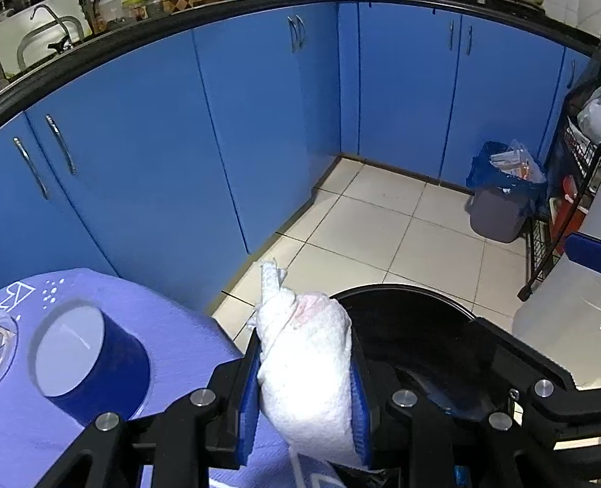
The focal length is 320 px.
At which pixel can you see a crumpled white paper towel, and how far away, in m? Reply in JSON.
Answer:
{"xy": [307, 371], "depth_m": 0.088}

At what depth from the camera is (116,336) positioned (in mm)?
163

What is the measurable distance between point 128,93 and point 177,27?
0.557ft

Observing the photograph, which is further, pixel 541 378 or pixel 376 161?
pixel 376 161

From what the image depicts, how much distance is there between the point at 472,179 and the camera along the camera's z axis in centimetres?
100.5

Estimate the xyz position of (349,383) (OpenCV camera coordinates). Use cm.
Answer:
(1.5, 4.2, 8.8)

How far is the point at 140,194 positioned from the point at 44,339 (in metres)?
0.470

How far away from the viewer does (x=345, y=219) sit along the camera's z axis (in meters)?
1.173

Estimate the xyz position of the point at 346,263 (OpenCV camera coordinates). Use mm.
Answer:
(149, 63, 1022)

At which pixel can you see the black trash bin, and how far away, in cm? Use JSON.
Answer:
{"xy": [413, 304], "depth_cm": 30.1}

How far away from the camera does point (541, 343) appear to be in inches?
24.36

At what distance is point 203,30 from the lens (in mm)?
540

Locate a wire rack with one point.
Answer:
(579, 165)

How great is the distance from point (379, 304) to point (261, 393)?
238mm

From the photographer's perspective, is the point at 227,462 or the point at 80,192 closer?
the point at 227,462

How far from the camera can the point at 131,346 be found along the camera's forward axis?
0.588ft

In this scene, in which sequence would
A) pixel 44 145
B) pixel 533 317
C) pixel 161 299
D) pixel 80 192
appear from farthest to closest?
pixel 533 317 > pixel 80 192 > pixel 44 145 > pixel 161 299

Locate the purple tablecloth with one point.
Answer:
(21, 449)

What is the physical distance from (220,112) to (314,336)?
71.1 cm

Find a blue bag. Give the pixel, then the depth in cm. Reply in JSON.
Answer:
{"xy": [484, 171], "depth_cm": 93.8}

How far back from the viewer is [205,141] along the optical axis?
2.231 feet

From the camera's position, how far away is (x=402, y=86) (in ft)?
3.475

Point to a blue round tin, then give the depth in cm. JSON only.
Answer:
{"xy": [91, 371], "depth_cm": 13.4}
